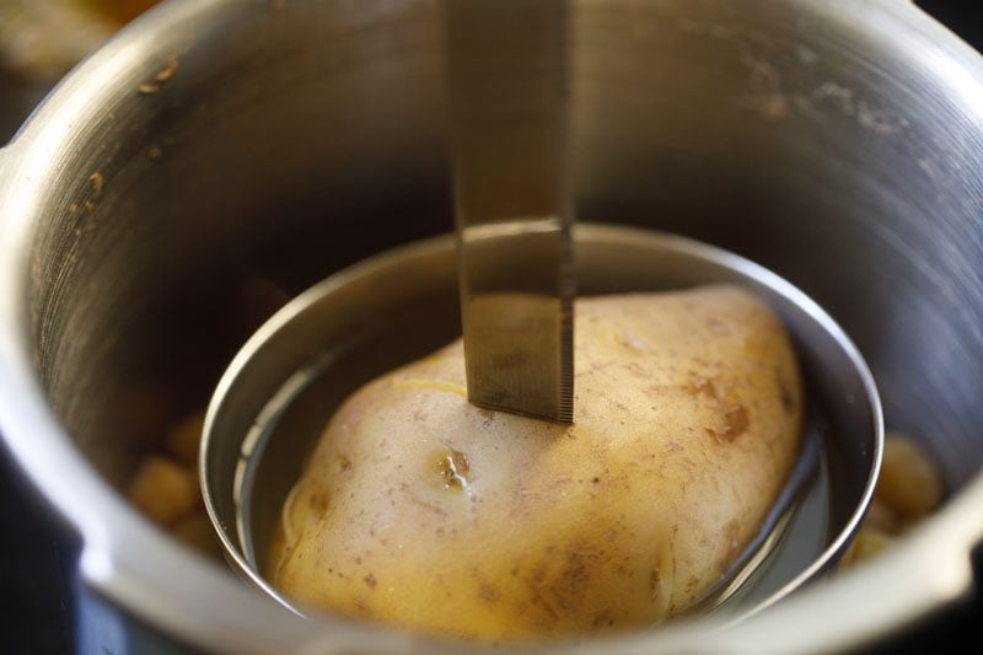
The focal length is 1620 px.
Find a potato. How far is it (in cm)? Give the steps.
Position in the image: (554, 486)
Edge pixels: (270, 574), (801, 393)
Apparent size = √((801 - 270)² + (574 - 393)²) = 561 px
True size ≈ 10.1 cm
Depth = focal length × true size / apparent size = 1620 × 10.1 / 561 = 29.2 cm
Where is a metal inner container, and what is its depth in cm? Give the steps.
Position in the image: (425, 318)
Edge pixels: (224, 377), (877, 422)
Apparent size = √((877 - 224)² + (422 - 377)²) = 655 px
True size ≈ 14.0 cm
Depth = focal length × true size / apparent size = 1620 × 14.0 / 655 = 34.6 cm
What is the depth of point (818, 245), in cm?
35.8
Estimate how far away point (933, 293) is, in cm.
32.8
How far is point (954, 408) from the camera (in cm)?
32.9
